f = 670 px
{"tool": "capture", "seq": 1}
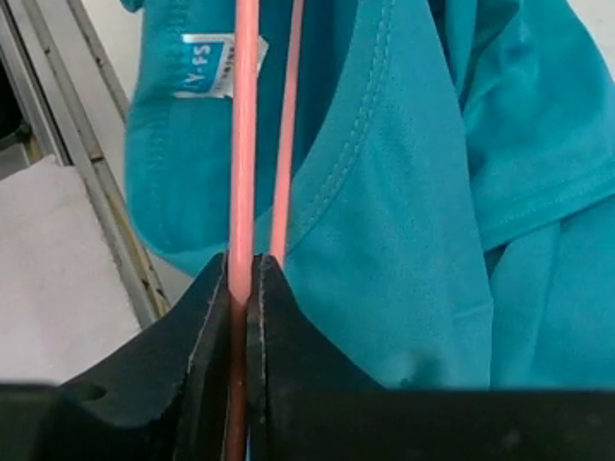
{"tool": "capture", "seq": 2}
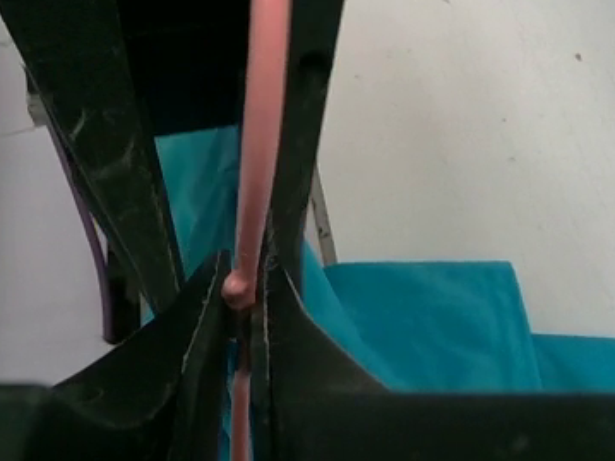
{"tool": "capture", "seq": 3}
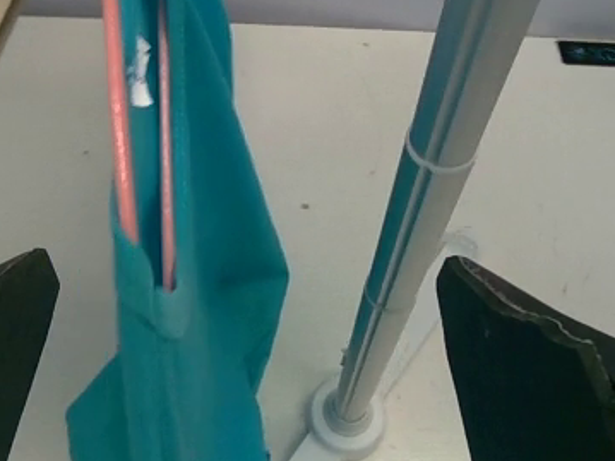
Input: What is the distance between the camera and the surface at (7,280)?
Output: Around 0.122 meters.
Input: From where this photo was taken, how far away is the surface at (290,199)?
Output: Around 0.604 meters.
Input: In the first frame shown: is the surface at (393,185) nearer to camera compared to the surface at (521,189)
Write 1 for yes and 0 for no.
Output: 1
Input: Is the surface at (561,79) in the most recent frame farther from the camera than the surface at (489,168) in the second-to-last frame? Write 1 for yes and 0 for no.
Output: 1
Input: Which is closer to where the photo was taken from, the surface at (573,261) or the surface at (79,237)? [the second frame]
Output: The surface at (573,261).
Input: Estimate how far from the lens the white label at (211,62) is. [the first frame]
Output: Around 0.181 meters.
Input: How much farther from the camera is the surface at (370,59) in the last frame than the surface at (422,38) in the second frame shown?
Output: 0.146 meters.
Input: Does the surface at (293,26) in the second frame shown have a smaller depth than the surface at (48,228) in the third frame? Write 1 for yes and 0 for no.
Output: 1
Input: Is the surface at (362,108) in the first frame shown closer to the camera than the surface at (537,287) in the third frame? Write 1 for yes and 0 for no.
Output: 1
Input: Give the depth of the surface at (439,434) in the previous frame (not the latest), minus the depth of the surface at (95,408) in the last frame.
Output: -0.451 meters.
